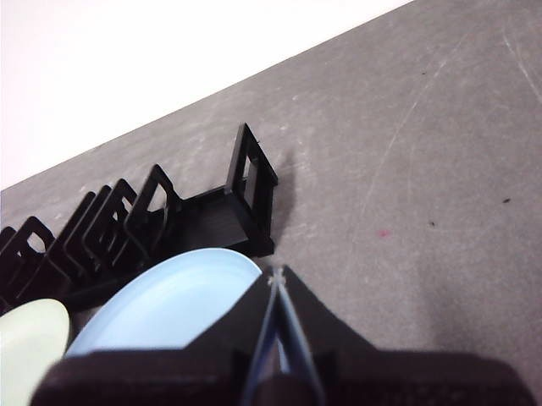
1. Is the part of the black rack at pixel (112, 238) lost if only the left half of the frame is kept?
No.
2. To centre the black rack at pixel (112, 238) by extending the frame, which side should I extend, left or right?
Left.
